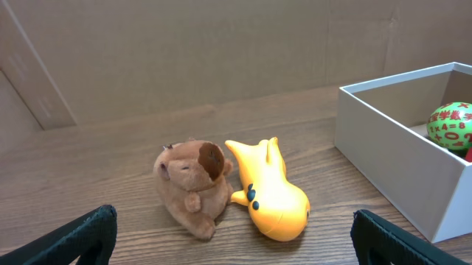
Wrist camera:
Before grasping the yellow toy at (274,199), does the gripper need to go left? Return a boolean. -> false
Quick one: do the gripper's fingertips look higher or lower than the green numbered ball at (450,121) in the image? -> lower
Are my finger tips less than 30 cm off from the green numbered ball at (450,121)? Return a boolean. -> false
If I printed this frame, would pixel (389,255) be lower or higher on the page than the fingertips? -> lower
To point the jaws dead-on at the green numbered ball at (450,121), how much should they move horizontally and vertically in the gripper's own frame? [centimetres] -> right: 28.0 cm / down: 5.1 cm
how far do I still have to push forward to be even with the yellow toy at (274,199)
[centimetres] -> roughly 11.4 cm
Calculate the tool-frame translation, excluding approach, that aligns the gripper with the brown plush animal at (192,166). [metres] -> left: 0.045 m / down: 0.067 m
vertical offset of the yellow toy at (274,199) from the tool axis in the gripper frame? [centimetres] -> down: 9.1 cm
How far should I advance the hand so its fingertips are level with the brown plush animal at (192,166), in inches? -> roughly 5.3 in
